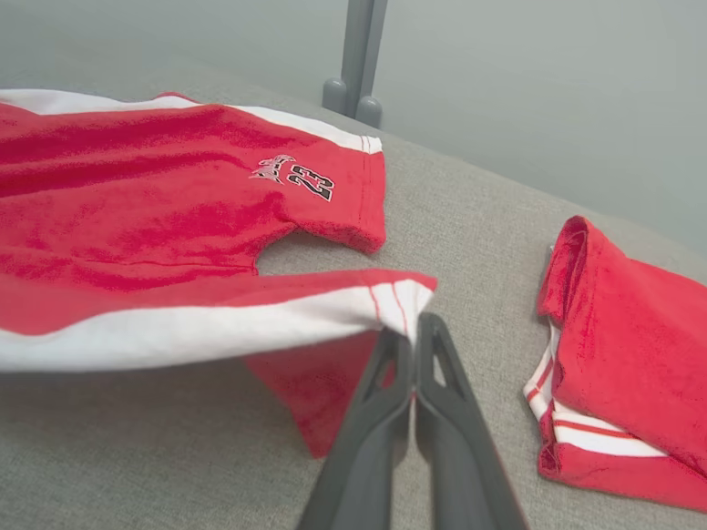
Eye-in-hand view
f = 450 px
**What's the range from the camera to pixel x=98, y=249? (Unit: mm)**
255 mm.

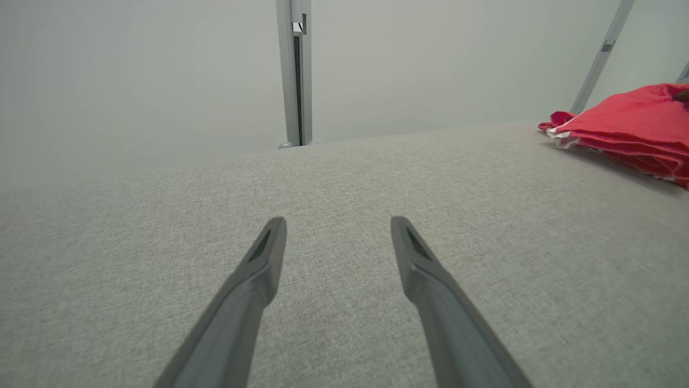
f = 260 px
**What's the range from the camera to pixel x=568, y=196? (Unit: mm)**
240 mm.

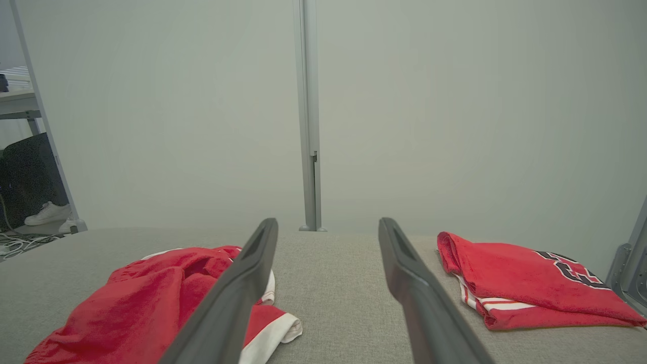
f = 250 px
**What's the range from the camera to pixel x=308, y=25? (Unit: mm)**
691 mm.

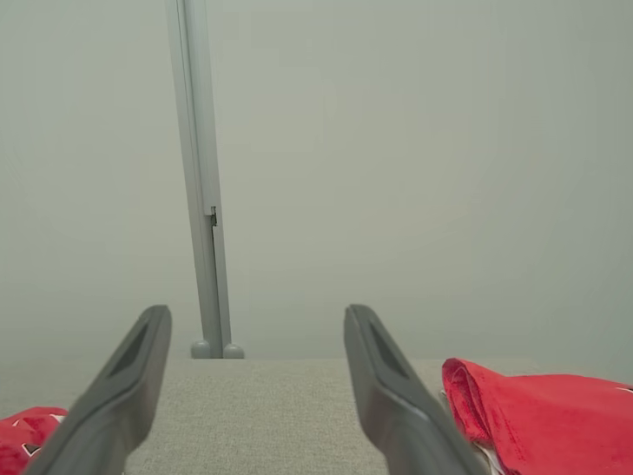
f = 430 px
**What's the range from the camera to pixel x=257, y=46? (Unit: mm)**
689 mm.

